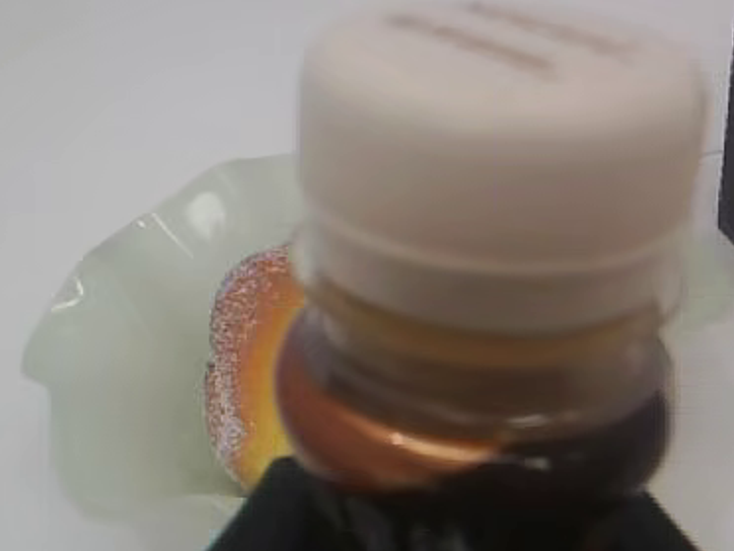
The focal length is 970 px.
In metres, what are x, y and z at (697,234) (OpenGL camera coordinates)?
(0.143, 0.018, -0.410)

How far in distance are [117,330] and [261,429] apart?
0.082 metres

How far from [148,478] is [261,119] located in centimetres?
30.7

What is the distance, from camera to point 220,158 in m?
0.523

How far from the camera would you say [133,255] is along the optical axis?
358 mm

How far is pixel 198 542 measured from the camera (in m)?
0.303

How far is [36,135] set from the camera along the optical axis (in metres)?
0.577

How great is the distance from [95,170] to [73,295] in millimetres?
210

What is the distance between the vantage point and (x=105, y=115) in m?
0.589

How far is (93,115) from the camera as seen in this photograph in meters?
0.591

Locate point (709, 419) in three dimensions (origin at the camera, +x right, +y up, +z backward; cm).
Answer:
(11.4, -4.8, -31.6)

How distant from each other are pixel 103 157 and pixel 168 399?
25.0 centimetres

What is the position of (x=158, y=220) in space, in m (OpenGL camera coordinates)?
(-0.078, 0.021, -0.373)

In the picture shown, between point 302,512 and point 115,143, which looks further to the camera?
point 115,143

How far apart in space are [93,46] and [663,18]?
0.387m

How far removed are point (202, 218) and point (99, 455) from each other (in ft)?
0.404

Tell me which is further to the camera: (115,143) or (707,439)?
(115,143)

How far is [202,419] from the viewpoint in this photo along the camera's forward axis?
1.089 ft

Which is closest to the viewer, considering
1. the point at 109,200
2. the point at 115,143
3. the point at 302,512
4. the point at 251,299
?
the point at 302,512

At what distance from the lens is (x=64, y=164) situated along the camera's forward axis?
54.1cm

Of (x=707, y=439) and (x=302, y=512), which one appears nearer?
(x=302, y=512)

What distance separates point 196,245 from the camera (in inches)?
14.74

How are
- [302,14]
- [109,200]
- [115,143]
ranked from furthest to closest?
1. [302,14]
2. [115,143]
3. [109,200]
